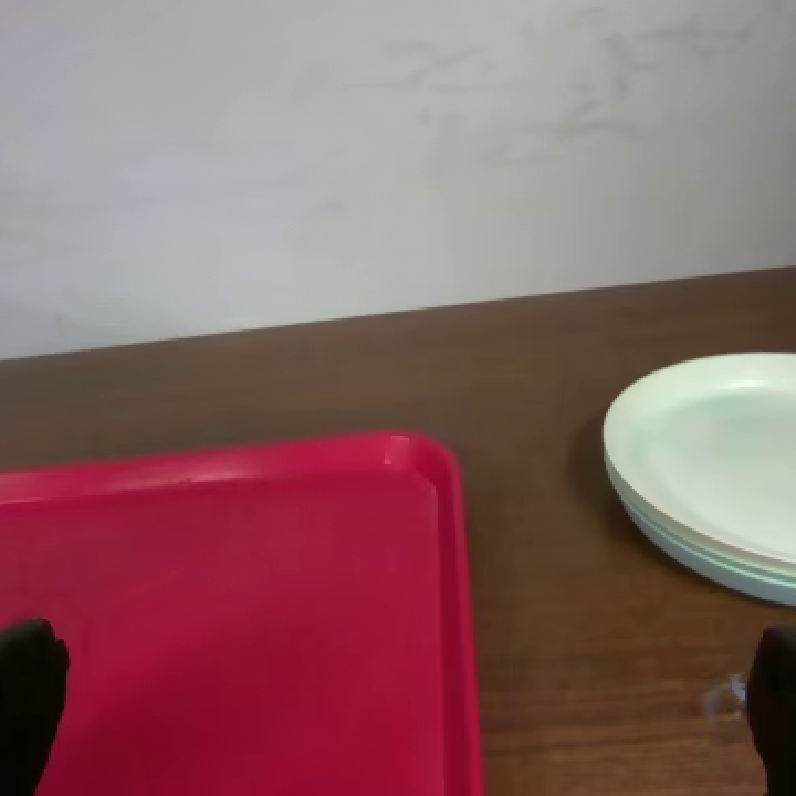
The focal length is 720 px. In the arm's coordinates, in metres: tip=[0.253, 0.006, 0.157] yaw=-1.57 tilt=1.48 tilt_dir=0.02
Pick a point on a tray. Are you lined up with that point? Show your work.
Tray: at (144, 620)
Going straight down, the gripper lands: below the image
Offset right in the image ~ -0.149 m
Offset up in the image ~ 0.175 m
Image right, in the arm's axes = (cos(yaw), sin(yaw)) = (cos(-1.57), sin(-1.57)) = (0.001, -1.000)
Image up, in the arm's axes = (-sin(yaw), cos(yaw)) = (1.000, 0.001)
Move = offset right * image right + offset up * image up = -0.149 * (0.001, -1.000) + 0.175 * (1.000, 0.001) = (0.175, 0.149) m
Target = tip + move = (0.253, 0.006) + (0.175, 0.149) = (0.428, 0.155) m
Length of the move = sqrt(0.175**2 + 0.149**2) = 0.230 m
Lined up (within 0.02 m)? 0.230 >= 0.02, so no
